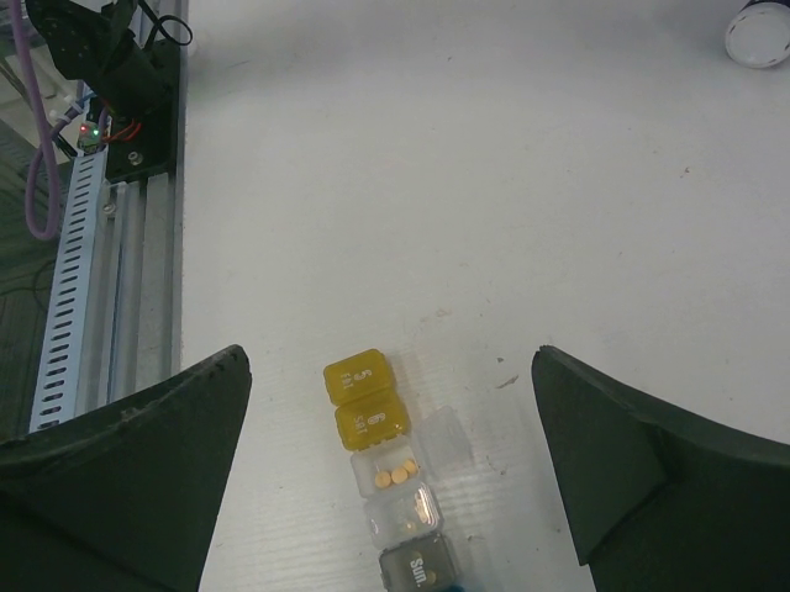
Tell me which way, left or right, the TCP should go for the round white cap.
right
